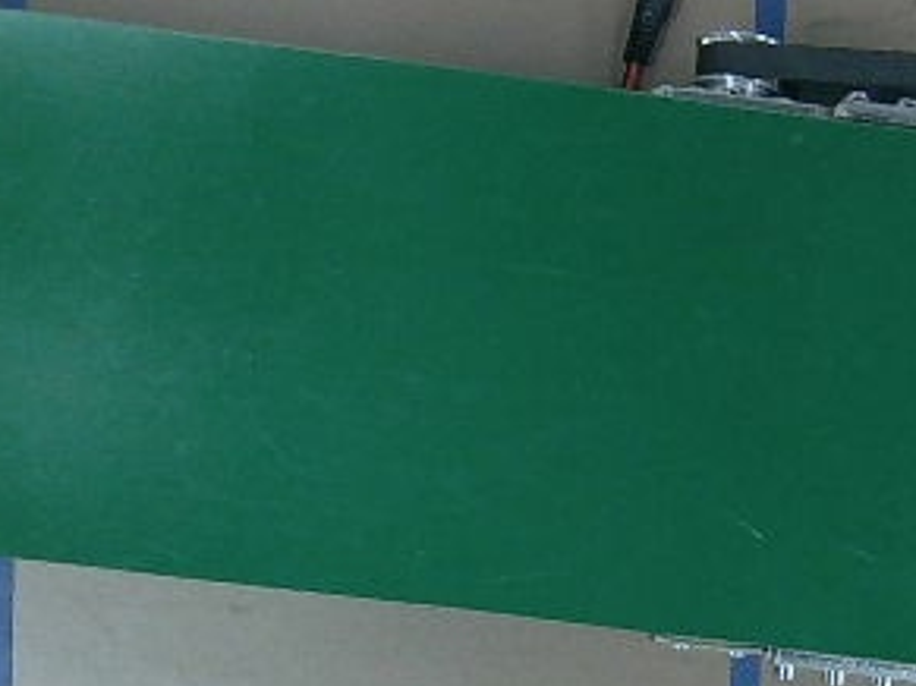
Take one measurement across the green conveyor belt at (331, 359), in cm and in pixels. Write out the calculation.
Actual size: about 14.8 cm
Edge pixels: (305, 590), (365, 61)
Size in the image = sqrt((365 - 305)^2 + (590 - 61)^2) = 532 px
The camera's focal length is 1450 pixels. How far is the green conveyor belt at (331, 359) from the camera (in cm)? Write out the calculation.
Distance = focal length * actual size / size in the image = 1450 * 14.8 / 532 = 40.3 cm
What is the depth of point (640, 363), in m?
0.410
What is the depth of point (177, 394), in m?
0.407
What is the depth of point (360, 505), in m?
0.409
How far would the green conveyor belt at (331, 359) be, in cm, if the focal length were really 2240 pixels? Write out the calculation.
Distance = focal length * actual size / size in the image = 2240 * 14.8 / 532 = 62.3 cm
